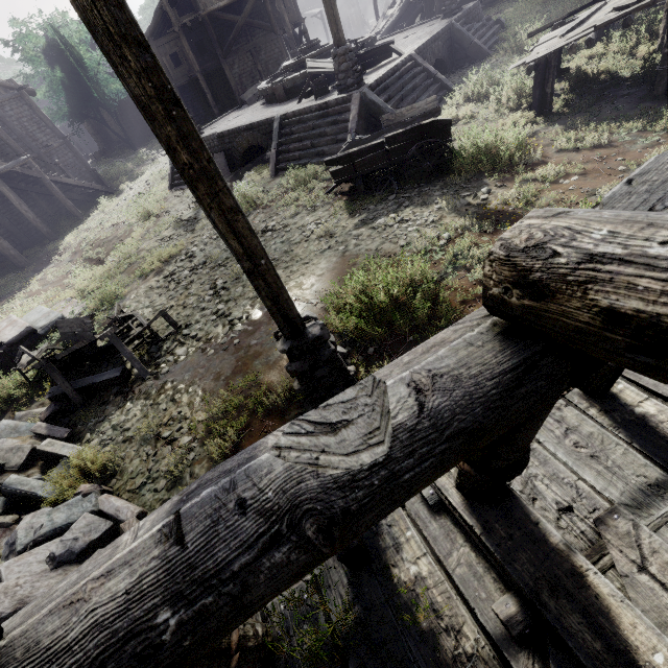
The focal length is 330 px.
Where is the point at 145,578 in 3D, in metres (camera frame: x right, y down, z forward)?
(-0.61, 0.79, 1.08)

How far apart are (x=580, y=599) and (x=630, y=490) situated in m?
0.98

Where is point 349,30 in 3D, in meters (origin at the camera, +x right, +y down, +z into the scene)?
(2.92, -58.55, 64.50)

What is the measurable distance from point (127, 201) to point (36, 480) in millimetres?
18888

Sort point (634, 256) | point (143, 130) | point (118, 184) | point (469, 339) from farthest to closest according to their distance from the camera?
point (143, 130)
point (118, 184)
point (469, 339)
point (634, 256)

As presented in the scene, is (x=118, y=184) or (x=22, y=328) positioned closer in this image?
(x=22, y=328)

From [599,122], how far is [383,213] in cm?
501

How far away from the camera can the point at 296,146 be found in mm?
12344

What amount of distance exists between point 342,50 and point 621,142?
8566 mm

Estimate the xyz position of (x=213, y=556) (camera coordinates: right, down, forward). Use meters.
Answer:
(-0.39, 0.72, 1.07)

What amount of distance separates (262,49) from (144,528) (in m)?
36.0

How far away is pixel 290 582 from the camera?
3.88ft

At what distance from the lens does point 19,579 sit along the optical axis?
3.50 m

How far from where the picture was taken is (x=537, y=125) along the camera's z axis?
8.20m

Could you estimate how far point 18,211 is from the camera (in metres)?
19.4

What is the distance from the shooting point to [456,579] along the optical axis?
2703mm

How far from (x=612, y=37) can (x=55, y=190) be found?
2627cm

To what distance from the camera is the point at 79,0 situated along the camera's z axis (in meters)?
1.94

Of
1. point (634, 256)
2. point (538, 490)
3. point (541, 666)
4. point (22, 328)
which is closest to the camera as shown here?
point (634, 256)

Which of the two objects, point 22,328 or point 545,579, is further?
point 22,328

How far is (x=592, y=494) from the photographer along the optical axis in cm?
273

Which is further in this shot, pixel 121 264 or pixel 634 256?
pixel 121 264

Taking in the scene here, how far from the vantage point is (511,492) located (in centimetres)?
287
